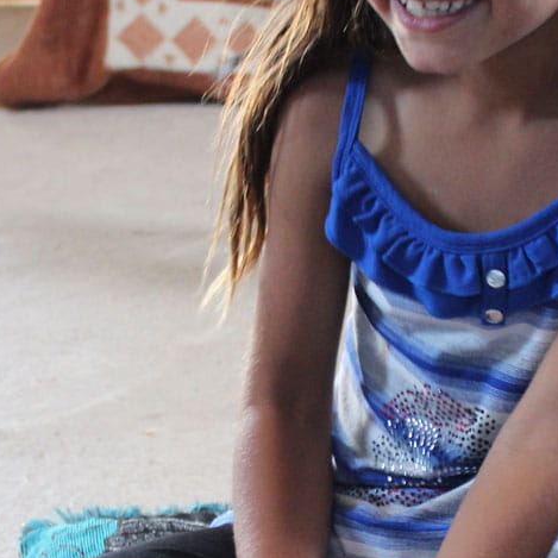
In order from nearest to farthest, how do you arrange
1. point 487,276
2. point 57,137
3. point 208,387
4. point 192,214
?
point 487,276, point 208,387, point 192,214, point 57,137

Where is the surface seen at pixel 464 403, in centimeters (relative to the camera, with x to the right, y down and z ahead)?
(11, 8, 95)

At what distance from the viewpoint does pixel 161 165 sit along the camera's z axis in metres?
2.23

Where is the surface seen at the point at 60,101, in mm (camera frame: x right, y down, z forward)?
(-358, -290, 2547)

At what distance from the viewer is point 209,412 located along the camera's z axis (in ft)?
4.76

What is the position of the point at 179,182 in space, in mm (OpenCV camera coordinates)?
(-138, -133, 2147)

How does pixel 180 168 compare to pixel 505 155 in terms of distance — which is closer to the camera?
pixel 505 155

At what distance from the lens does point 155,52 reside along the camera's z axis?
2.54 metres

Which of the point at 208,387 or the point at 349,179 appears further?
the point at 208,387

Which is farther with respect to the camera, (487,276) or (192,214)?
(192,214)

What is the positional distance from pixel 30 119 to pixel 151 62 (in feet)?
0.73

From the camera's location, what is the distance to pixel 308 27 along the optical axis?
1014mm

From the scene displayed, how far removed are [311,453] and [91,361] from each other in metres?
0.63

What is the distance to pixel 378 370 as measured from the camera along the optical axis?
0.99 metres

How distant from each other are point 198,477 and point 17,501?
0.15 m

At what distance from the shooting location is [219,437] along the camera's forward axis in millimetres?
1400

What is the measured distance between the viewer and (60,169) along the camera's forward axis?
2.22 meters

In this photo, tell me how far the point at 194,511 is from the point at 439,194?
1.27 ft

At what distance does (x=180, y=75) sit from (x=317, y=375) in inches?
62.8

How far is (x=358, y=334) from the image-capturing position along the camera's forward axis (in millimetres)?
1014

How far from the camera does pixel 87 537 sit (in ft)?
3.82

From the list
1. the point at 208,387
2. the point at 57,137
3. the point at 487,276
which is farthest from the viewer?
the point at 57,137

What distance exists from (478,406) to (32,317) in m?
0.84
